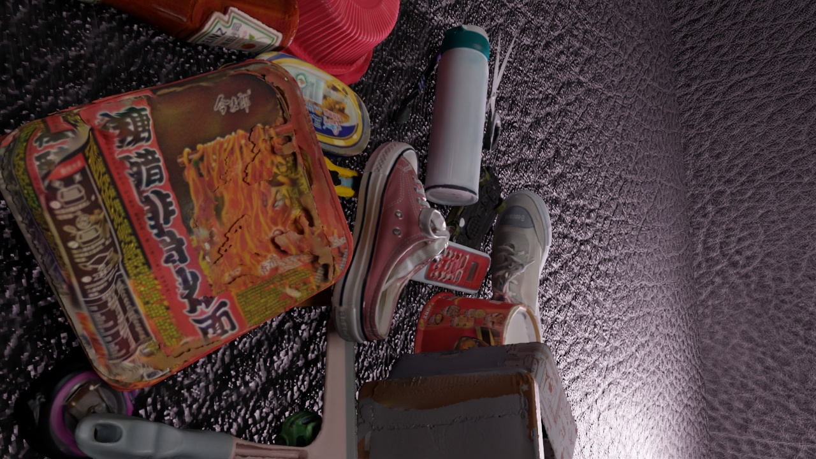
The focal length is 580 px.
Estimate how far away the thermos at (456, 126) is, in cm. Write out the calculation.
Edges: (466, 25), (450, 205)
Real size across the view ≈ 22.4 cm
Size in pixels = √((466 - 450)² + (205 - 25)²) = 181 px
Depth = focal length × real size / size in pixels = 580 × 22.4 / 181 = 71.8 cm
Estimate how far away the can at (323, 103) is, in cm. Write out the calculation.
Edges: (277, 51), (353, 156)
Real size across the view ≈ 11.2 cm
Size in pixels = √((353 - 277)² + (156 - 51)²) = 130 px
Depth = focal length × real size / size in pixels = 580 × 11.2 / 130 = 50.0 cm
